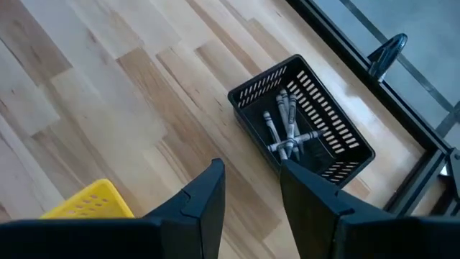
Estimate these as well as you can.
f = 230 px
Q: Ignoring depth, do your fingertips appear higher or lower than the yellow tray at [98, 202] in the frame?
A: Higher
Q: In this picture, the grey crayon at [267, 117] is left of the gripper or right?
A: Right
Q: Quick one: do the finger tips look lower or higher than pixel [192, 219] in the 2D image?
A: Higher
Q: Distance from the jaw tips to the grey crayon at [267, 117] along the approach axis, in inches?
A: 7.6 in
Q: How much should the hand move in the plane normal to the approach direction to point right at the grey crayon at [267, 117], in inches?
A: Right by 1.3 in, down by 1.5 in
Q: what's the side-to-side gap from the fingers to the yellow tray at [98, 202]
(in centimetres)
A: Left by 14.3 cm
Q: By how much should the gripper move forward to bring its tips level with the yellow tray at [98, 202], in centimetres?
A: 8.9 cm
